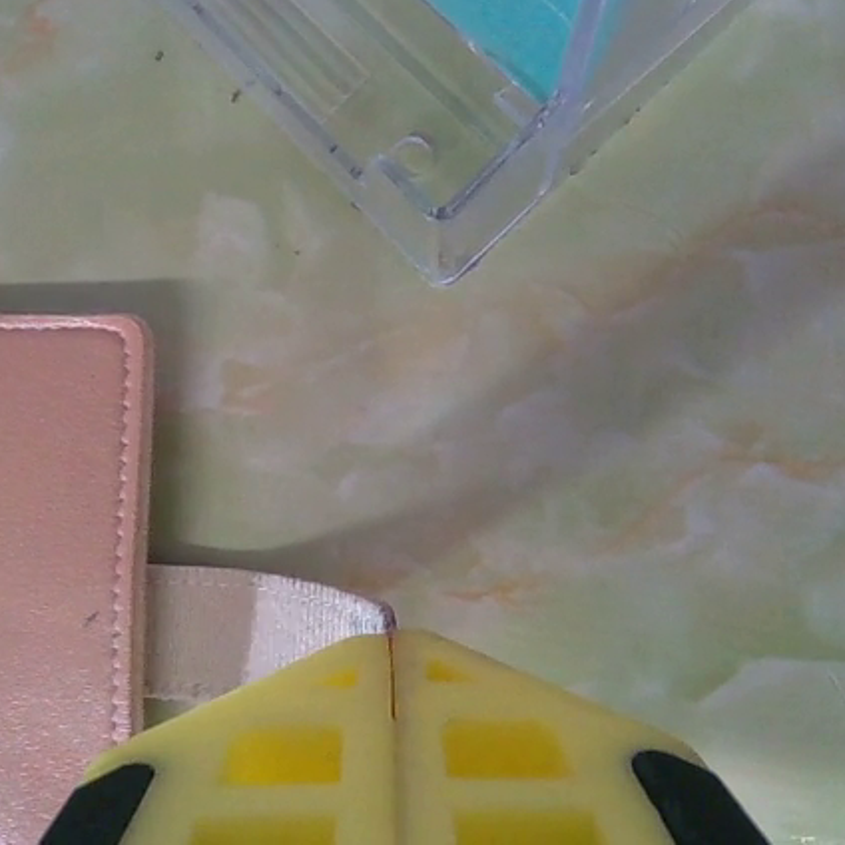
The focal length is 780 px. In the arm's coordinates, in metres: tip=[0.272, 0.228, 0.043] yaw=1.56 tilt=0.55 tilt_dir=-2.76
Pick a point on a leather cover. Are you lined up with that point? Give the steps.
Leather cover: at (0, 431)
Going straight down, the gripper lands at: (437, 609)
Gap right in the image: about -0.072 m
Gap up in the image: about 0.030 m
Image right, in the arm's axes = (cos(yaw), sin(yaw)) = (cos(1.56), sin(1.56)) = (0.011, 1.000)
Image up, in the arm's axes = (-sin(yaw), cos(yaw)) = (-1.000, 0.011)
Move = gap right * image right + gap up * image up = -0.072 * (0.011, 1.000) + 0.030 * (-1.000, 0.011) = (-0.031, -0.072) m
Goal = tip + move = (0.272, 0.228) + (-0.031, -0.072) = (0.241, 0.156) m
Length of the move = sqrt((-0.031)^2 + (-0.072)^2) = 0.078 m
Lined up (within 0.02 m)? 0.078 >= 0.02, so no
